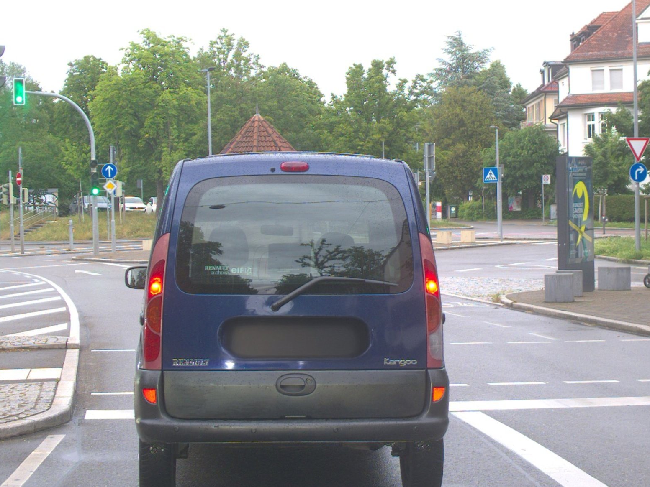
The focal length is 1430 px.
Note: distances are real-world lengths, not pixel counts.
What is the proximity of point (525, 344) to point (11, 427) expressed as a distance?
8.33 metres

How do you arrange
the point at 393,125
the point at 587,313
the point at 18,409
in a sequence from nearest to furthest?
the point at 18,409, the point at 587,313, the point at 393,125

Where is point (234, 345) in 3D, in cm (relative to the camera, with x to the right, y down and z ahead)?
(-44, 49, 698)

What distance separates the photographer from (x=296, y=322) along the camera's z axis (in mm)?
6976

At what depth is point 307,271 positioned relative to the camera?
7088 mm

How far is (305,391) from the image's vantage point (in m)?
6.96

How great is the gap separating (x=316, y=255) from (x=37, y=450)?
3.26 metres

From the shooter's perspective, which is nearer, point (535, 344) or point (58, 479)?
point (58, 479)

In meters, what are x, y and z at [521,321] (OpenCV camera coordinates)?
(2.79, 1.10, 20.36)

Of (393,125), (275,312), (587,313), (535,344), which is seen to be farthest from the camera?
(393,125)

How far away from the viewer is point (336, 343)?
7.04 meters

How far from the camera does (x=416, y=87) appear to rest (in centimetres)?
7896

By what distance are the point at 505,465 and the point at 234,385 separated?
241 cm

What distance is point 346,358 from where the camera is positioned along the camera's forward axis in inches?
277

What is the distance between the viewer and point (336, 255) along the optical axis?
7113 millimetres

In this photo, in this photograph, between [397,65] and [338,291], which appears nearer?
[338,291]

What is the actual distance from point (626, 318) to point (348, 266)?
13.4m

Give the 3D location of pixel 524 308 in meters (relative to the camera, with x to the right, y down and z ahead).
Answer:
(3.18, 1.03, 22.80)

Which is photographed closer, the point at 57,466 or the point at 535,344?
the point at 57,466

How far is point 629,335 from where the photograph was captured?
17.8 meters

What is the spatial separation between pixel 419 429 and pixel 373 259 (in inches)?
36.6

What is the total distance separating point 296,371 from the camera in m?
7.00

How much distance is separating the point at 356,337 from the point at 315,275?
37 centimetres
